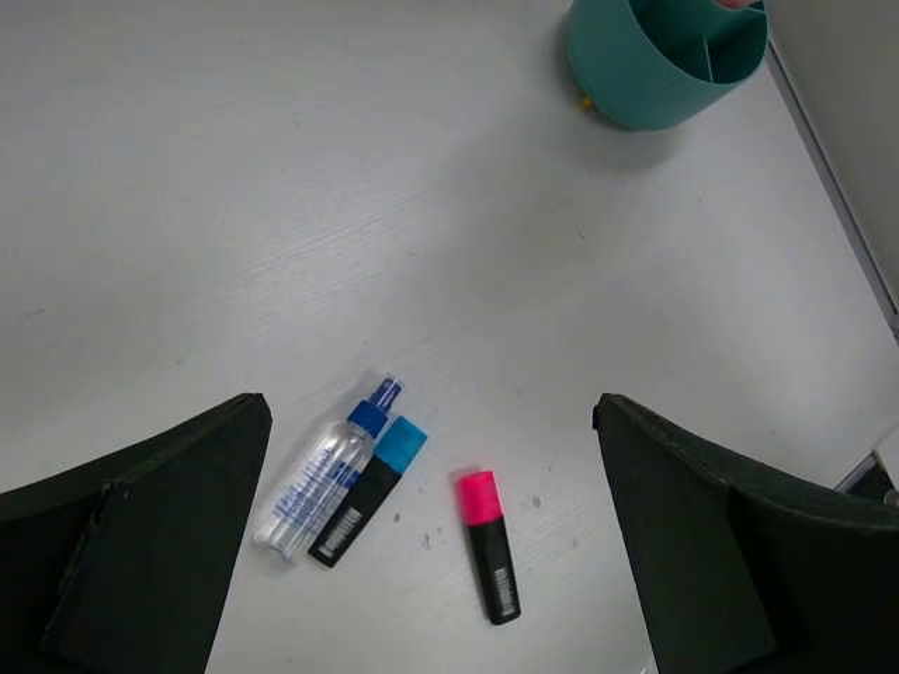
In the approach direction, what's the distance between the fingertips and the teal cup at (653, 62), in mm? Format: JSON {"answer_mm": 332}
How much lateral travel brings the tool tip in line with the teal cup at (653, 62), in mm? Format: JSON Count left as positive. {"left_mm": -155}
